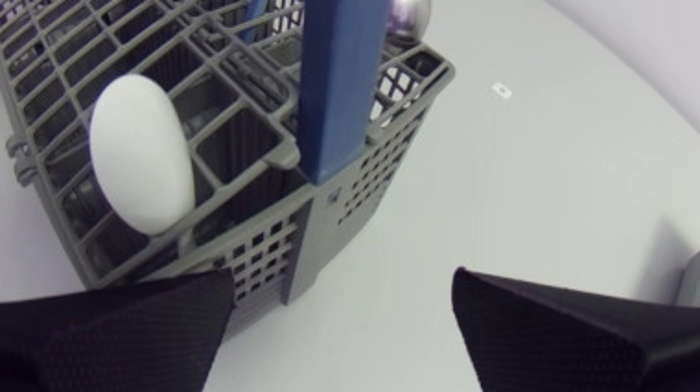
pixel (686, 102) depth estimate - 43.7 cm
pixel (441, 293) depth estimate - 23.6 cm
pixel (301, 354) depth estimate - 20.3 cm
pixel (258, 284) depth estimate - 16.7 cm
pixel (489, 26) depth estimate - 41.6 cm
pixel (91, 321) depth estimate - 5.0 cm
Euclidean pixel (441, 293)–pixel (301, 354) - 8.8 cm
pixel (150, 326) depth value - 6.5 cm
